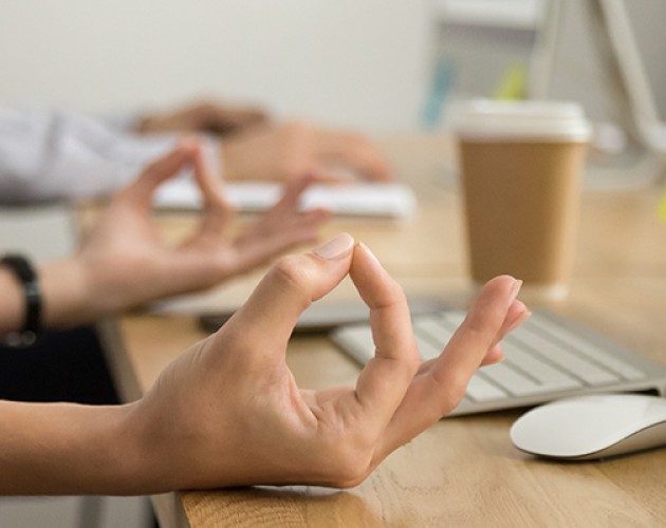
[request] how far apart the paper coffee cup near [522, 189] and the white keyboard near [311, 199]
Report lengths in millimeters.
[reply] 389 mm
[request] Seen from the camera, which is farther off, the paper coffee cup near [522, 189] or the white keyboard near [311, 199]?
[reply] the white keyboard
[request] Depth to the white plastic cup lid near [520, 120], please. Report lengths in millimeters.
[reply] 1074 mm
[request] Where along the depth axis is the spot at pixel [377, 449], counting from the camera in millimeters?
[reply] 775 mm
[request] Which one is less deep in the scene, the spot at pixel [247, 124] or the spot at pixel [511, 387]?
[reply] the spot at pixel [511, 387]
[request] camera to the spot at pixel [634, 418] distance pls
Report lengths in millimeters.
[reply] 815 mm
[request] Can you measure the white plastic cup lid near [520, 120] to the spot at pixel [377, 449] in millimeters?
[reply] 363 mm
